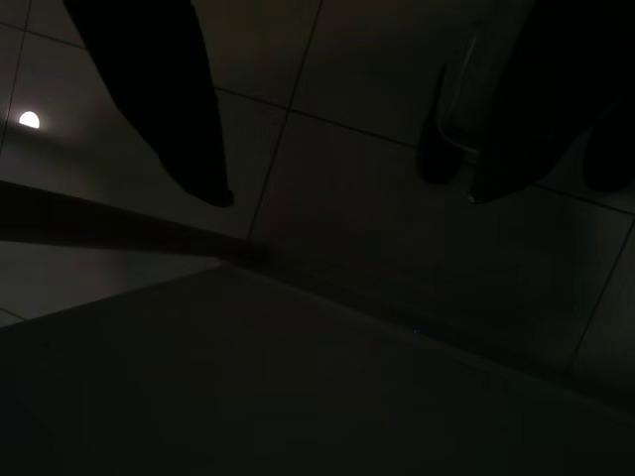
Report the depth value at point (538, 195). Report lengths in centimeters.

59.5 cm.

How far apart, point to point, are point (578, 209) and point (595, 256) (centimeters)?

7.6 cm.

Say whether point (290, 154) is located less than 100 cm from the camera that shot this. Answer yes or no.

Yes.

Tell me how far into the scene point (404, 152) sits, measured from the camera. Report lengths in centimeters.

63.6 cm.

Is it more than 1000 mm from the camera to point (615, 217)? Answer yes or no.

No.

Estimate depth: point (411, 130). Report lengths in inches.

24.8 in.

